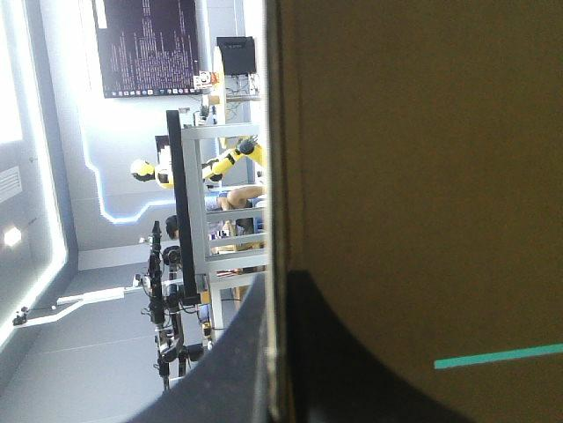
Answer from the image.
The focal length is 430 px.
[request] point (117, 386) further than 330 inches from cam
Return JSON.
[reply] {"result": false}
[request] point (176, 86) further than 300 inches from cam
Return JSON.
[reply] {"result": false}
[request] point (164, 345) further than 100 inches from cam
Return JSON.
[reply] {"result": false}
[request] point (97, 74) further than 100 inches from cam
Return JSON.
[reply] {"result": true}
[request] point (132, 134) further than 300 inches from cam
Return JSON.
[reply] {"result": false}
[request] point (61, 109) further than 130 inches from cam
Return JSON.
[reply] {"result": true}
